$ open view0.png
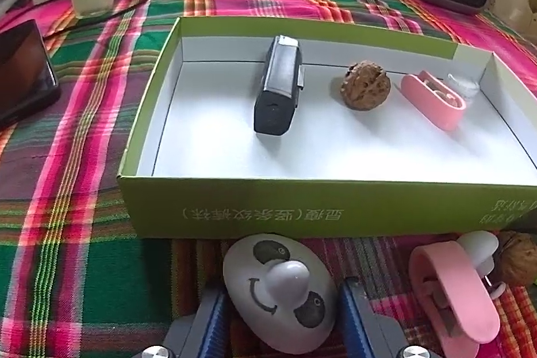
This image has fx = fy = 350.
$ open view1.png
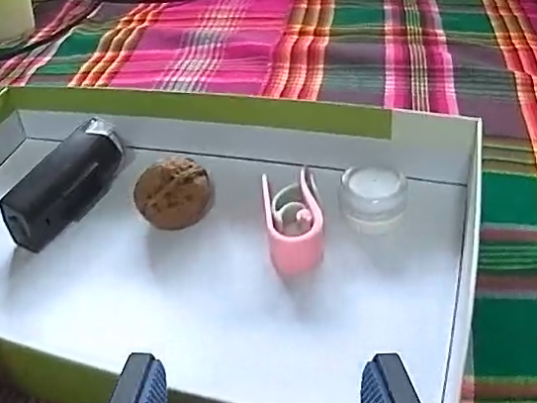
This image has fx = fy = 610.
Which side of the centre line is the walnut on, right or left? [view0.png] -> right
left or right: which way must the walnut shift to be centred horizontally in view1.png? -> right
